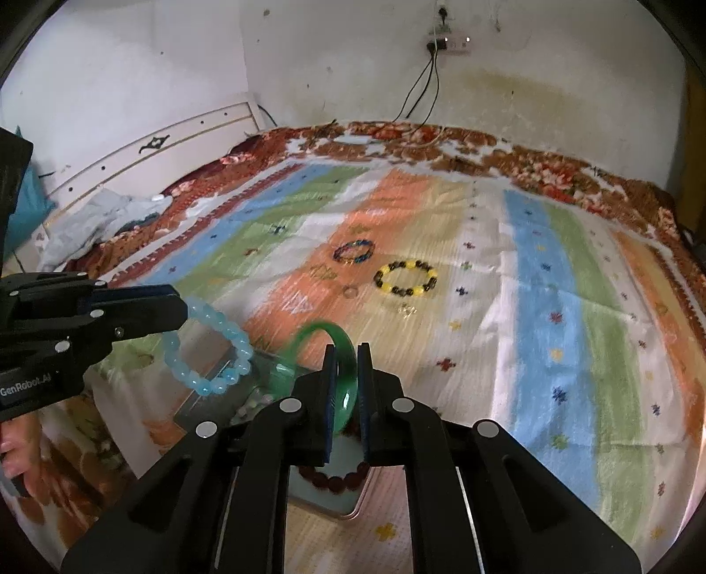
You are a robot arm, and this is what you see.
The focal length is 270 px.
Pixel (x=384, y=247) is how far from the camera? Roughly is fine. About 42cm
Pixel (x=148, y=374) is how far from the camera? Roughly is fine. About 25cm
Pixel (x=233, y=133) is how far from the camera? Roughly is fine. About 103cm
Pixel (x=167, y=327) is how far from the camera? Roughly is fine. About 11cm
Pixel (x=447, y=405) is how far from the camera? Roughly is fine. About 22cm
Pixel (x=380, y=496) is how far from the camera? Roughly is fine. About 16cm
